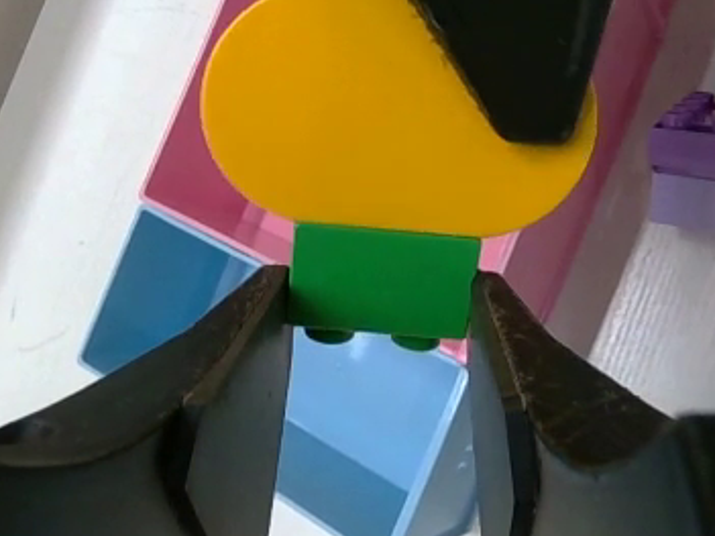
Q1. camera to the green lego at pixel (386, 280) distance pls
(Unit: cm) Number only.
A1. 13.8

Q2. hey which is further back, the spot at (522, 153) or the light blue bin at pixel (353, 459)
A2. light blue bin at pixel (353, 459)

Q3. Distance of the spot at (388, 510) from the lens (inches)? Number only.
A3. 12.7

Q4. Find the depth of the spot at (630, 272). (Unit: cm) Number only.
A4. 31.4

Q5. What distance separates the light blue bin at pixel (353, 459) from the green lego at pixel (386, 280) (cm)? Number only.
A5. 23.8

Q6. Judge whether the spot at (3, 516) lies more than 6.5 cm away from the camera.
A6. no

